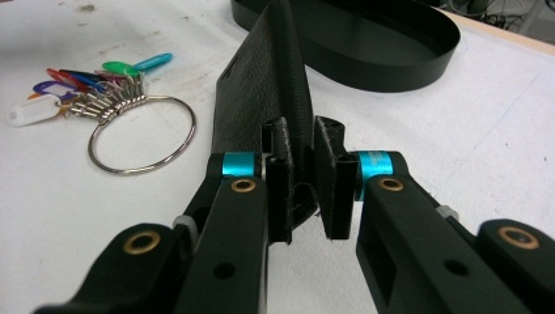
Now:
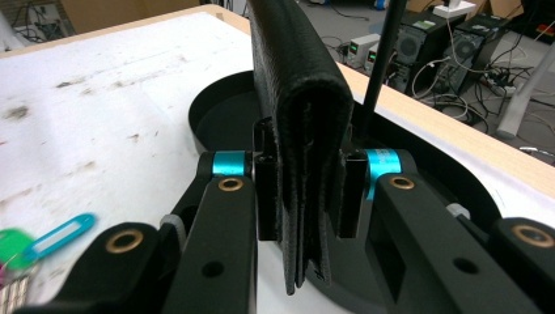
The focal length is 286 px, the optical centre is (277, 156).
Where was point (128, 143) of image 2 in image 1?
[182, 21]
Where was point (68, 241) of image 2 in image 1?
[158, 65]
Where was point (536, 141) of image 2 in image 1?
hidden
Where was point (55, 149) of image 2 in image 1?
[127, 26]
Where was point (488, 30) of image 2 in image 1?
out of view
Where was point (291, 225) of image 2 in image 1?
on the gripper
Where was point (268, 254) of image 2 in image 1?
hidden
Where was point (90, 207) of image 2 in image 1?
[166, 52]
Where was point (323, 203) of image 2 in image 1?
on the gripper
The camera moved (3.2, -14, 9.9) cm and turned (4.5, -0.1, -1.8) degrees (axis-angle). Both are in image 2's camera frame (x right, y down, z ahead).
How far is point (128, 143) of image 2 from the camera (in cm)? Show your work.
Match in image 1: (182, 21)
Lens distortion: small
Without the rotation = (182, 21) rotated by (-4.5, 0.1, 1.8) degrees = (189, 45)
Parallax in y = 45 - 143 = -98 px
Pixels from centre = 45 - 156 = -111 px
Depth = (focal length × move down - pixels from centre × move ahead) / parallax = (286 × (-14) - (-111) × 9.9) / (-98) = (-4004 - (-1098.9)) / (-98) = -2905.1 / (-98) = 29.6 cm
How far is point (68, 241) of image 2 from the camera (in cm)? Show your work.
Match in image 1: (158, 65)
Lens distortion: small
Without the rotation = (158, 65) rotated by (-4.5, 0.1, 1.8) degrees = (164, 86)
Parallax in y = 86 - 241 = -155 px
Pixels from centre = 86 - 156 = -70 px
Depth = (focal length × move down - pixels from centre × move ahead) / parallax = (286 × (-14) - (-70) × 9.9) / (-155) = (-4004 - (-693)) / (-155) = -3311 / (-155) = 21.4 cm
